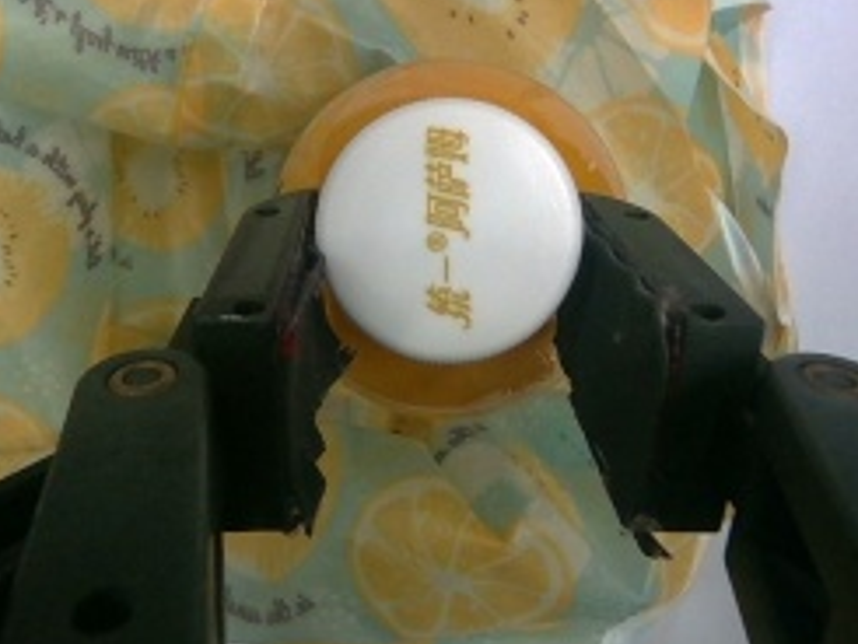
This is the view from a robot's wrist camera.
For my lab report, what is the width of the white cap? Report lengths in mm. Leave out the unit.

31

